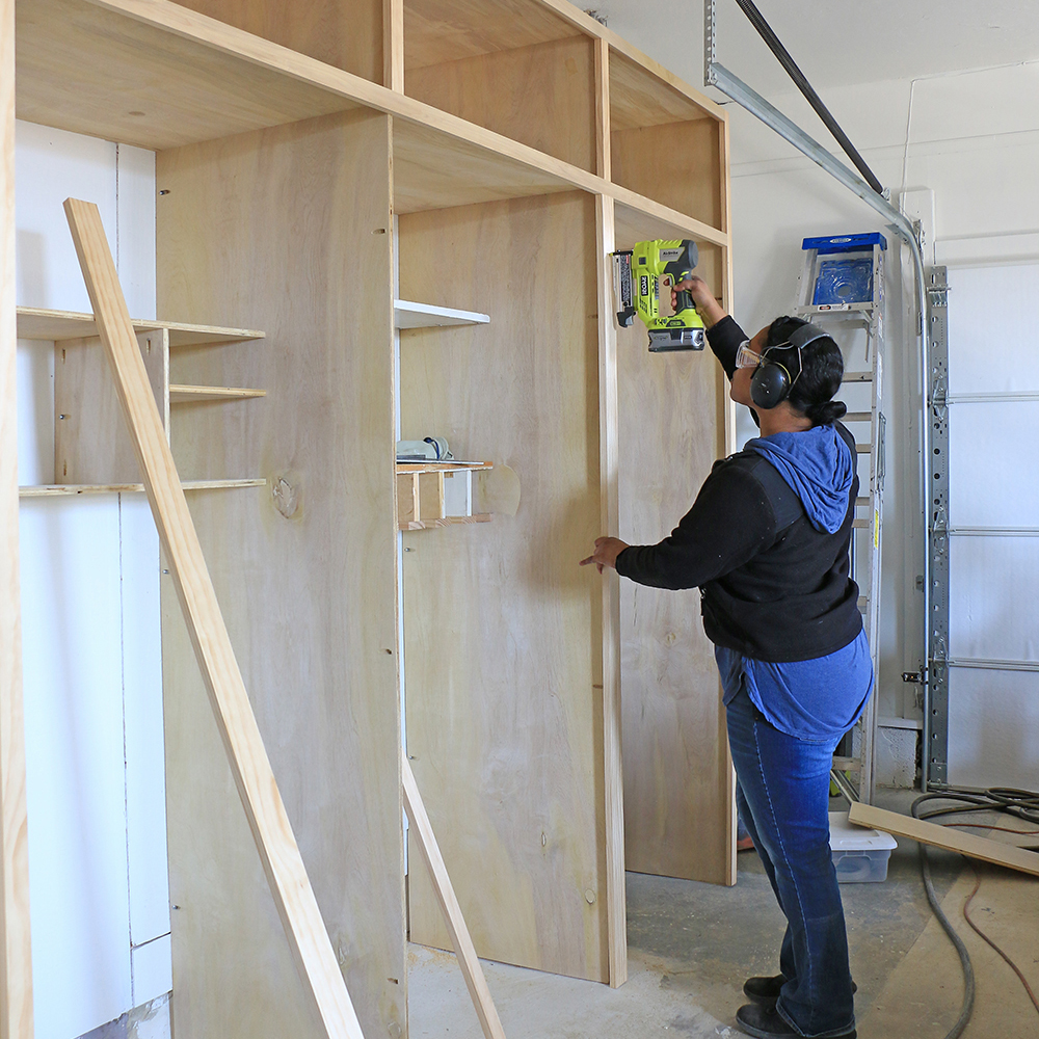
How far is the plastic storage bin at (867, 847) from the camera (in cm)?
327.9
